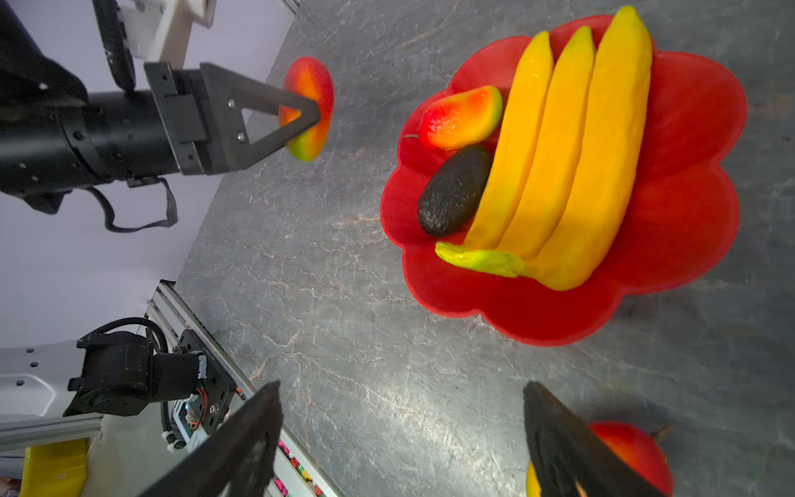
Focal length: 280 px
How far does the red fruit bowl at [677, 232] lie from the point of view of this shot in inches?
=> 6.7
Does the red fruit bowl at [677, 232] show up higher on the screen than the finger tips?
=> yes
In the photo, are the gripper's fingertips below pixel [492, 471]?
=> no
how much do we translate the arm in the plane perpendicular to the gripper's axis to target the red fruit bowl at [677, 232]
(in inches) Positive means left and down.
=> (-6.7, -0.6)
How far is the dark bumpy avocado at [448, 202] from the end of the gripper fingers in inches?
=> 7.0
